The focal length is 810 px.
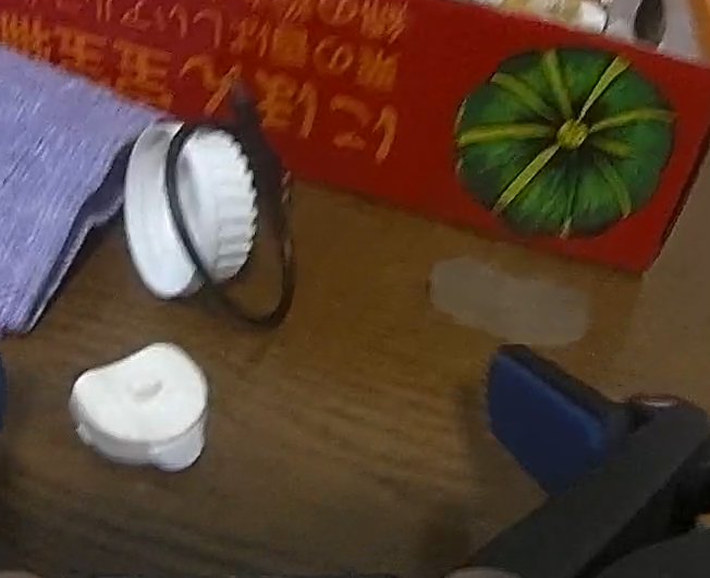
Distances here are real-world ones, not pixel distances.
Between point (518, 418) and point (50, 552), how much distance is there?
9.1 centimetres

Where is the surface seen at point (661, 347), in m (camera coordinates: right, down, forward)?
(0.086, 0.018, 0.216)

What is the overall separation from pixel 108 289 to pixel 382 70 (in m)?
0.093

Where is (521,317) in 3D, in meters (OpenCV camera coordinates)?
(0.045, 0.008, 0.216)

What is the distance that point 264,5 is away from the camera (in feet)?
0.685

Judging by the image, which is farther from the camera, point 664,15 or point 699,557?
point 664,15

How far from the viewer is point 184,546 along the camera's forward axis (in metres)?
0.152

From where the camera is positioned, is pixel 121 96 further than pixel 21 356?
Yes

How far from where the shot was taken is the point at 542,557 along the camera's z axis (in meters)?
0.068

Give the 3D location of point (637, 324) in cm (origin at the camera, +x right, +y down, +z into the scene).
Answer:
(8.0, 1.2, 22.1)

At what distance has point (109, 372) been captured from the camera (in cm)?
16.5

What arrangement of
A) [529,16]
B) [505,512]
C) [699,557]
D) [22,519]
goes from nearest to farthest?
[699,557], [22,519], [505,512], [529,16]

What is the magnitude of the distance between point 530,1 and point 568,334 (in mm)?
123

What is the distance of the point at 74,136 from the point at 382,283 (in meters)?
0.092

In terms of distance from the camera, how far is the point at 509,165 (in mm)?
222

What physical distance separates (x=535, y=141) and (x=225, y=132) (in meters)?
0.083

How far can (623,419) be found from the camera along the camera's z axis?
106 mm

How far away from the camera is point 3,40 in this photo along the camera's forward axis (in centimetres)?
24.1

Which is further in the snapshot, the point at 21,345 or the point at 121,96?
the point at 121,96

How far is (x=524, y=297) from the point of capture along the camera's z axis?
0.222 m

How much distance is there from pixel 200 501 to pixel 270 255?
0.078 meters

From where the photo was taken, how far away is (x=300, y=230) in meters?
0.230

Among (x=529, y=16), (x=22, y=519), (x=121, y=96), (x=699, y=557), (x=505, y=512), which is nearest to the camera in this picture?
(x=699, y=557)
